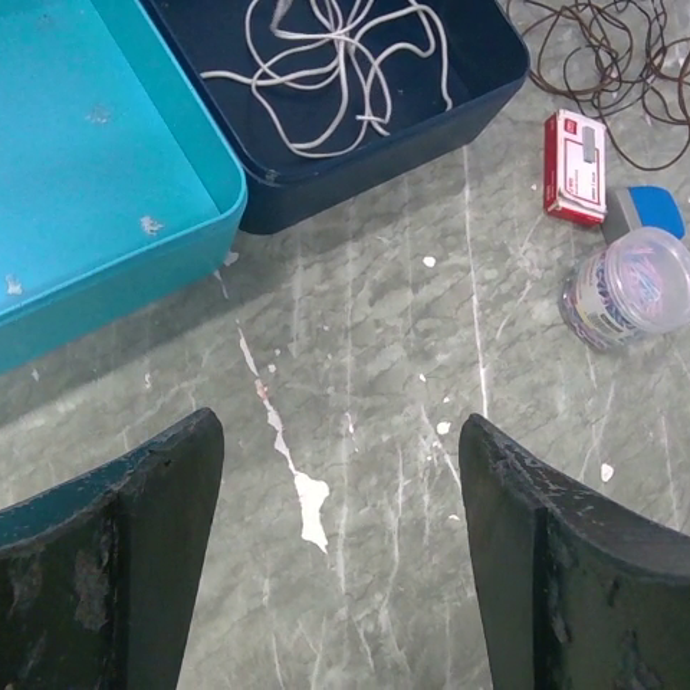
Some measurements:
Which way along the left-right axis of the frame is the hand from the navy tray at pixel (296,186)? -> Right
Keeping the teal tray at pixel (0,176) where it is, which way must the navy tray at pixel (296,186) be moved to reach it, right or left? -> Left
Does the gripper overshoot the navy tray at pixel (296,186) with its fingertips when it advances 300 mm in its pointing direction? True or false? -> True
